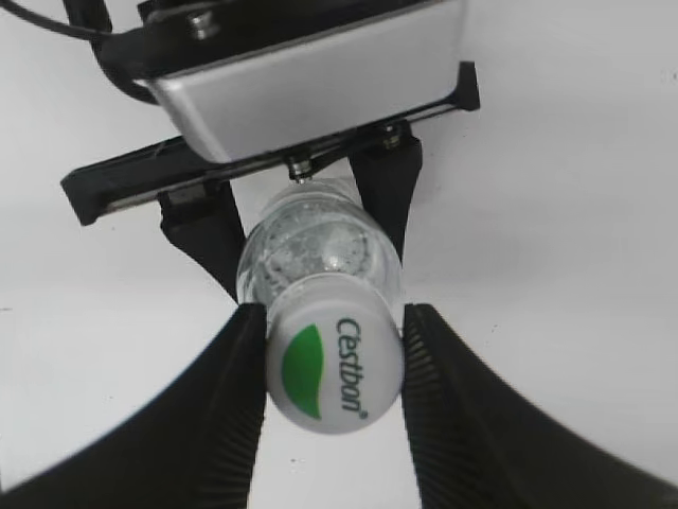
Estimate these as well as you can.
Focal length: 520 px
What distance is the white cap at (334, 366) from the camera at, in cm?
Its depth is about 10.9 cm.

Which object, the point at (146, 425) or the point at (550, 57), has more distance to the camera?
The point at (550, 57) sits farther back.

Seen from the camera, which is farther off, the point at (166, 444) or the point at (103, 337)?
The point at (103, 337) is the farther one.

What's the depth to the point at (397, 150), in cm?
About 19.3 cm from the camera.

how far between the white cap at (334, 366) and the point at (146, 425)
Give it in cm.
Close to 4.4 cm.

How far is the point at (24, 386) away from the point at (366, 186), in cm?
Straight line: 22.4 cm.

